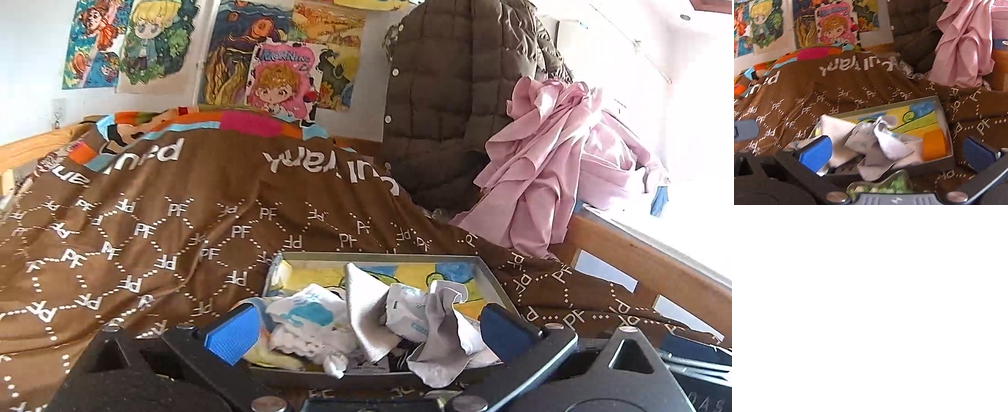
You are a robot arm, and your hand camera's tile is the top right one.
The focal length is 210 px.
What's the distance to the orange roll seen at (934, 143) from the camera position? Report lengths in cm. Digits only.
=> 36.0
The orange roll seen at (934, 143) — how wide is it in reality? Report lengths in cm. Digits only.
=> 4.5
